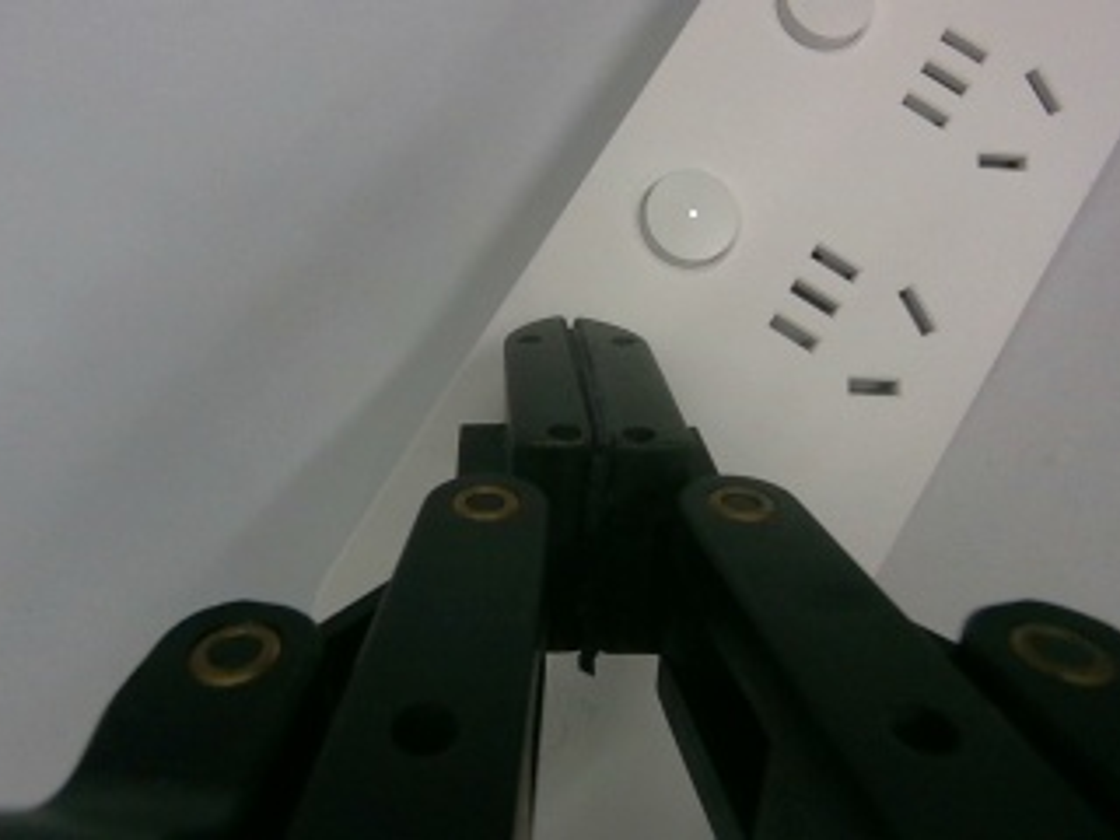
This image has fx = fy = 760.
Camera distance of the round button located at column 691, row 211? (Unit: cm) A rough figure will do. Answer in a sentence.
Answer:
The depth of the round button located at column 691, row 211 is 11 centimeters.
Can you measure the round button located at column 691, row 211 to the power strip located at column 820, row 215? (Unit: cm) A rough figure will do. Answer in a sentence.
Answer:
The Euclidean distance from the round button located at column 691, row 211 to the power strip located at column 820, row 215 measures 2 centimeters.
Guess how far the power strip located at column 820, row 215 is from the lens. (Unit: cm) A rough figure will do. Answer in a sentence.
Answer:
The z-distance from the camera to the power strip located at column 820, row 215 is 12 centimeters.
